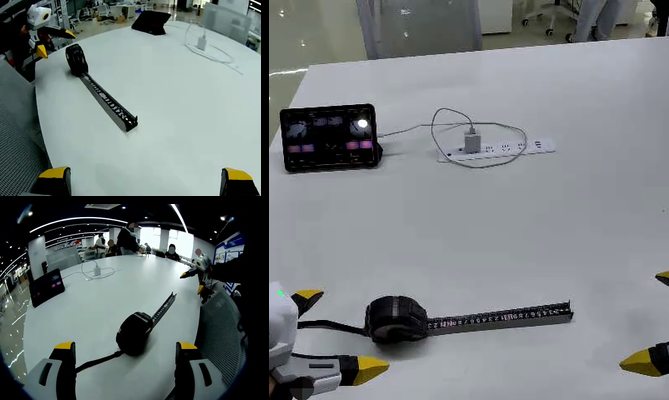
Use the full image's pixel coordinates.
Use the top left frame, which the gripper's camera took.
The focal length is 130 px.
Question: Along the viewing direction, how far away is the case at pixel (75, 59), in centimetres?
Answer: Close to 33.9 cm.

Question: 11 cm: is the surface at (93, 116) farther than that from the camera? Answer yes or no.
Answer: Yes

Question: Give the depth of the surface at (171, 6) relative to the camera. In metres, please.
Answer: The depth is 4.520 m.

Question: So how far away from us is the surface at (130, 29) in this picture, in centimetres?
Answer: 65.4 cm or so.

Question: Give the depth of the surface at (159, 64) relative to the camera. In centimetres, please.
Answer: 35.6 cm from the camera.

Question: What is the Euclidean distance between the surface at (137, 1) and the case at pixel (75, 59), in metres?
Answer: About 5.330 m, straight-line.

